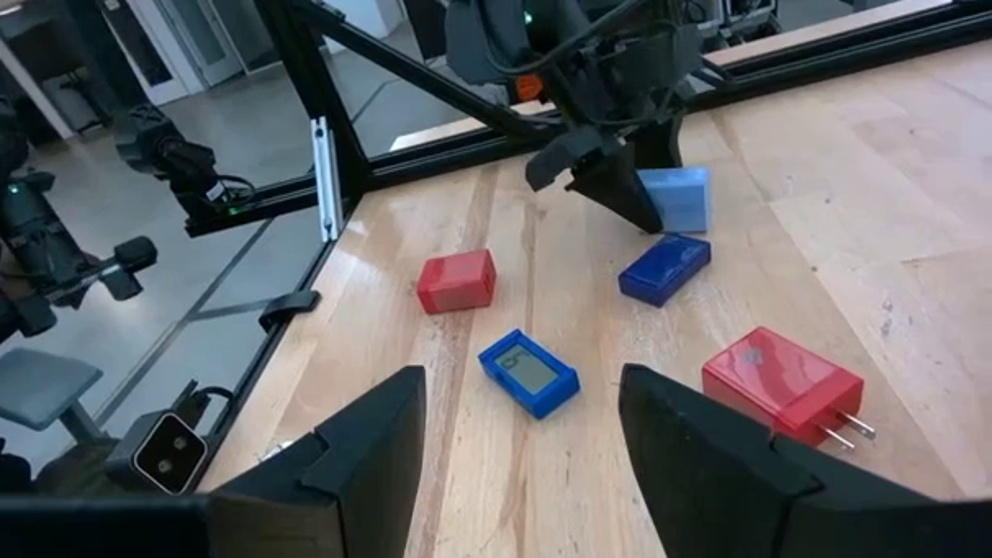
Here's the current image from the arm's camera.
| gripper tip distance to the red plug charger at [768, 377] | 20.2 cm |
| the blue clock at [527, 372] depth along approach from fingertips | 19.9 cm |
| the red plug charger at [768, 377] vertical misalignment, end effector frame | down 7.3 cm |
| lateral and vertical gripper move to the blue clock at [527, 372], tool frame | right 2.5 cm and down 10.7 cm |
